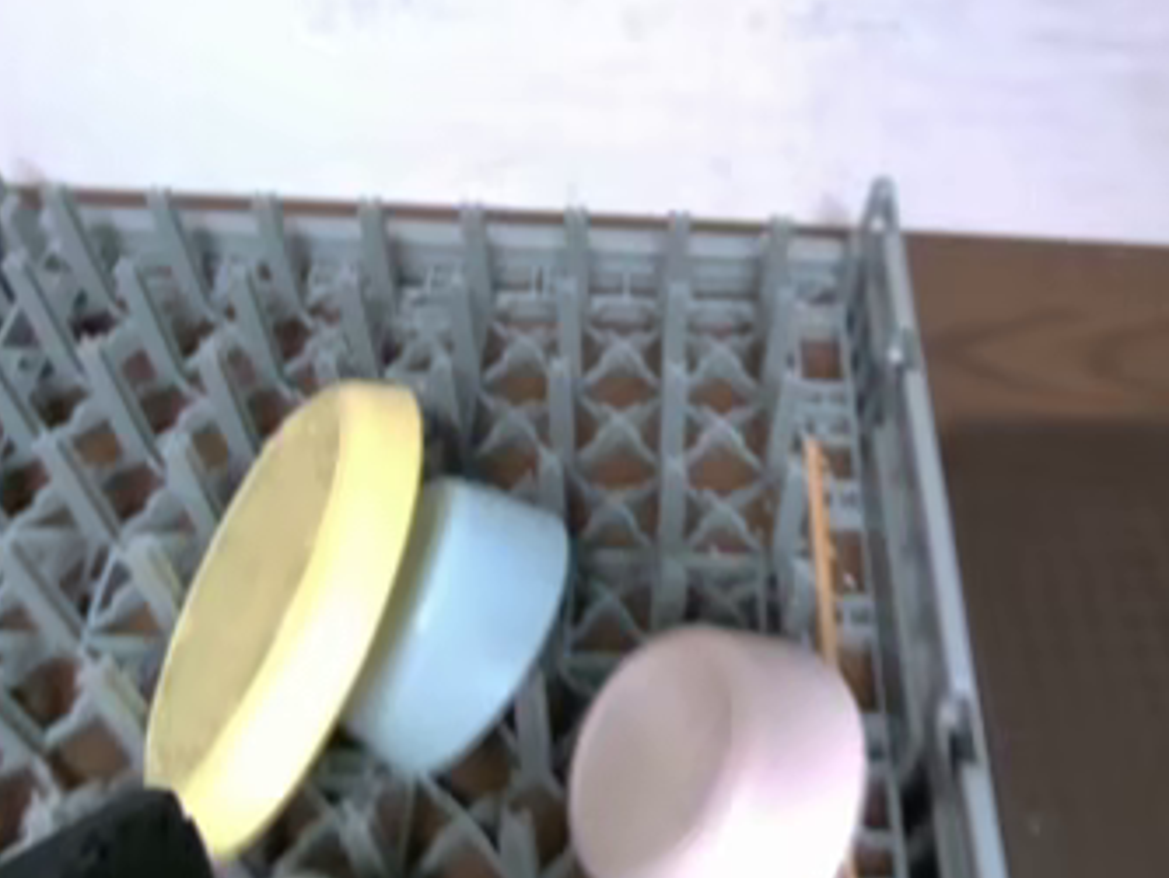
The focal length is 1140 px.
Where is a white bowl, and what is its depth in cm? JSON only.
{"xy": [719, 778], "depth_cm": 37.2}
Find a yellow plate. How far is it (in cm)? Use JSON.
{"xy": [306, 550], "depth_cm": 37.8}
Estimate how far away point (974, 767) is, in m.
0.400
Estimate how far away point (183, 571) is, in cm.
53.0
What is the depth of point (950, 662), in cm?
42.4
